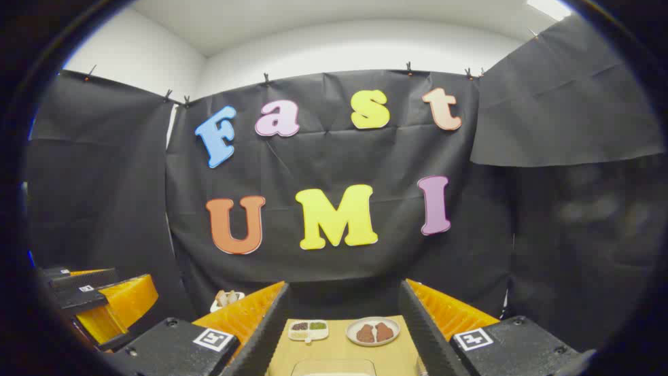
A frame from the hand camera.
the small divided dish seen at (308, 330) or point (467, 151) farther away - Point (467, 151).
point (361, 349) camera distance - 21.9 inches.
point (435, 240) vs point (414, 98) nearer - Point (435, 240).
